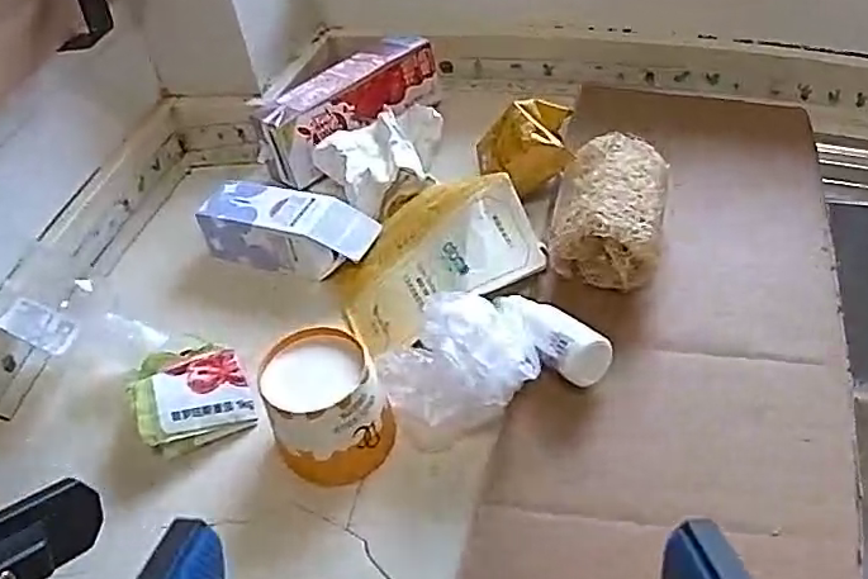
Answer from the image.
1. Nudging the loofah sponge so it sits further from the image's vertical centre line means moving it which way, left or right?
A) right B) left
A)
2. For a person standing where the camera is and facing the same way, which hand, right or left, is nearer to the loofah sponge?
A) right B) left
A)
